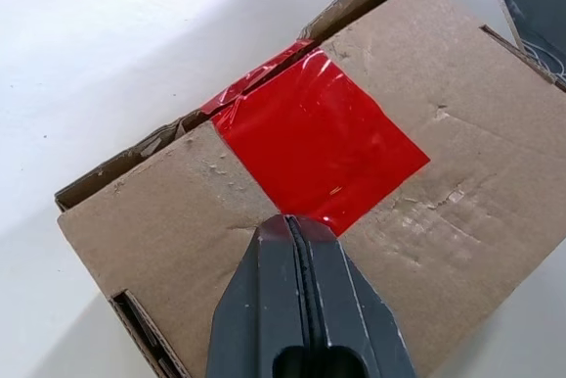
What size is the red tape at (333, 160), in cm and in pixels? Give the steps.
Actual size ≈ 5.1 cm
Endpoints: (269, 81), (372, 207)
Apparent size = √((372 − 269)² + (207 − 81)²) = 163 px
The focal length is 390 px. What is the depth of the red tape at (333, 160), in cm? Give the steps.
Depth = focal length × actual size / apparent size = 390 × 5.1 / 163 = 12.2 cm
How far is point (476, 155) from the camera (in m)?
0.117
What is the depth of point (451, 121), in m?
0.120
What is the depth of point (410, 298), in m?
0.102
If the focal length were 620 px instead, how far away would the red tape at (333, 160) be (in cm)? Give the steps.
Depth = focal length × actual size / apparent size = 620 × 5.1 / 163 = 19.4 cm
